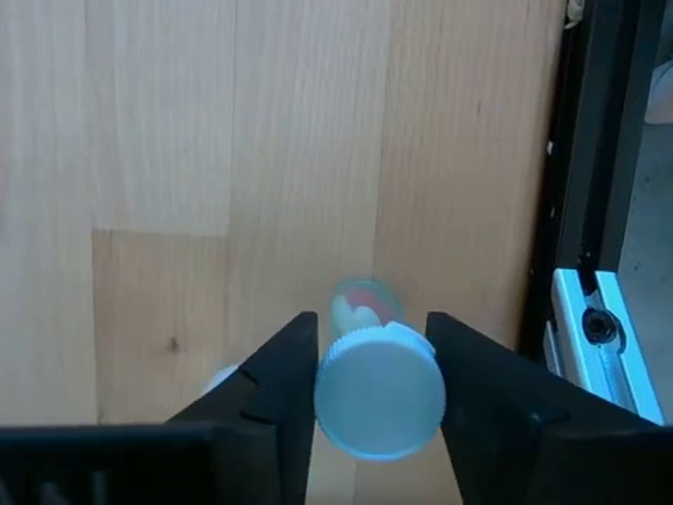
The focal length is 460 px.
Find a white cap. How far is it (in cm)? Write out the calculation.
Location: (328, 397)
Opposite edges: (367, 327), (390, 458)
Size in pixels = sqrt((390 - 367)**2 + (458 - 327)**2) = 133 px
Actual size ~ 2.6 cm
Depth = focal length * actual size / size in pixels = 460 * 2.6 / 133 = 9.0 cm
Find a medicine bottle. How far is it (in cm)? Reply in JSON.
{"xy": [382, 393], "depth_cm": 8.6}
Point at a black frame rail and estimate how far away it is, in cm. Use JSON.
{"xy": [585, 169], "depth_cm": 14.1}
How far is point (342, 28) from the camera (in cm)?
13.9
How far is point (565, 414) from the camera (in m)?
0.06
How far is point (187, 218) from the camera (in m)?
0.15
